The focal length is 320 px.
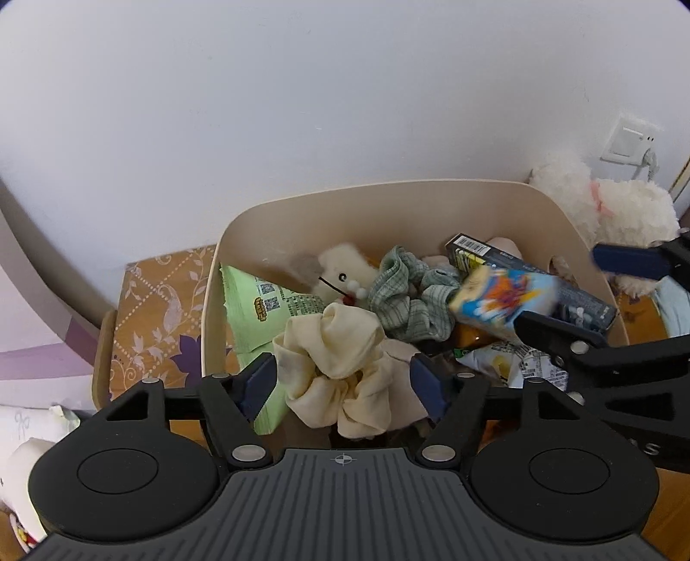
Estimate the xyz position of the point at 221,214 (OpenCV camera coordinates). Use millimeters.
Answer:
(-141, -85, 337)

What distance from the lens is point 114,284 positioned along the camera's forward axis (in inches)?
14.99

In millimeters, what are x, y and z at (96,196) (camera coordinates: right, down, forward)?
(-277, -102, 262)

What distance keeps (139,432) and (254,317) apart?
14.5 centimetres

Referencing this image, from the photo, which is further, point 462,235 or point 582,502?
point 462,235

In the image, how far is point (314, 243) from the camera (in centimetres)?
27.8

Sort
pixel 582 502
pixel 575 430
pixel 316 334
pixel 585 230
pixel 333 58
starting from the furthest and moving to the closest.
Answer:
pixel 585 230, pixel 333 58, pixel 316 334, pixel 575 430, pixel 582 502

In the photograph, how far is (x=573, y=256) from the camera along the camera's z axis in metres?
0.239

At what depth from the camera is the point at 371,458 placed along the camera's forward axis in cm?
6.2

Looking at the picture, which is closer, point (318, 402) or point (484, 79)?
point (318, 402)

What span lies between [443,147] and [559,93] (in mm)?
168

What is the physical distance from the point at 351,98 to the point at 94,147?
0.841 ft

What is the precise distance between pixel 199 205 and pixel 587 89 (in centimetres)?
48.5

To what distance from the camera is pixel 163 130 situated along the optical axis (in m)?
0.235

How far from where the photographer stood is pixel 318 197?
251 millimetres

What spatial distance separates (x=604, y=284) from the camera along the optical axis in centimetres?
19.9

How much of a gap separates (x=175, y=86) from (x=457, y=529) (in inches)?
12.39

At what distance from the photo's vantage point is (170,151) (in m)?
0.254

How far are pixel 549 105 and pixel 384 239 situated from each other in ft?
0.867

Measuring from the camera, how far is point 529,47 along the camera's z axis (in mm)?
211

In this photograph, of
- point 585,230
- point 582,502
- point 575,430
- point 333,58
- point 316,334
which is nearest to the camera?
point 582,502

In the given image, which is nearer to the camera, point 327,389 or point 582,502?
point 582,502

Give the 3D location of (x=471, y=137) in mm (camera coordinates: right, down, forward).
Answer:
(137, -167, 307)
